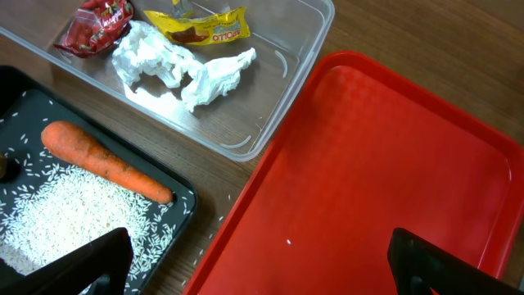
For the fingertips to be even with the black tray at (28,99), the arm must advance twenty-four centimetres.
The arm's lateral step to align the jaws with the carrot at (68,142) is twenty centimetres to the left.
